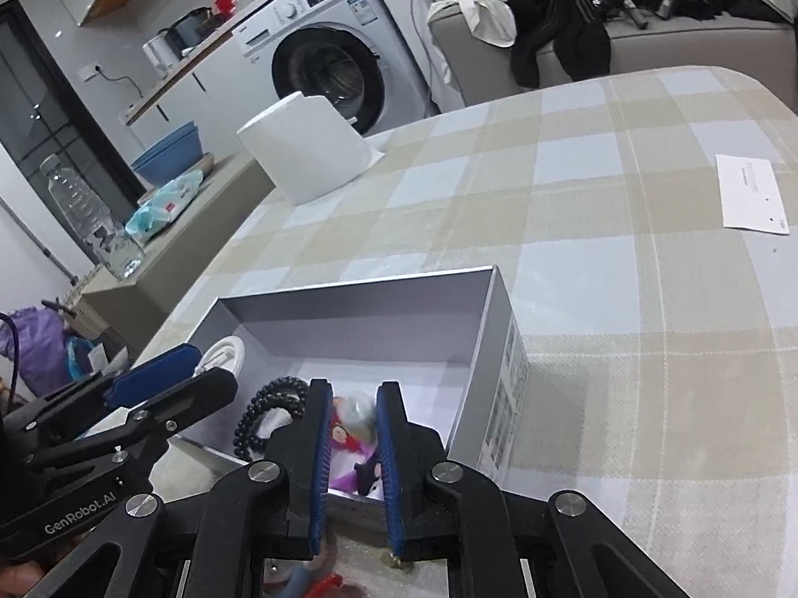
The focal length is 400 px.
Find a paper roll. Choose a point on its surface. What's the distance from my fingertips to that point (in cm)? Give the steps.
Where the fingertips would meet: pixel (357, 400), depth ≈ 12.9 cm
Paper roll: pixel (307, 148), depth ≈ 45.6 cm
Ahead = object depth − fingertip depth = 45.6 − 12.9 = 32.7 cm
Right of the fingertips ≈ -5.6 cm
Down from the fingertips ≈ -20.3 cm
Distance = √(ahead² + right² + down²) = √(32.7² + (-5.6)² + (-20.3)²) = 38.9 cm
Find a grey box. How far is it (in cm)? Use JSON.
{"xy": [441, 334], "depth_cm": 19.3}
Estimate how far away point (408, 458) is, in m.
0.081
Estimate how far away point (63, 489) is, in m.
0.106
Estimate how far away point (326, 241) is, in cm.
38.4
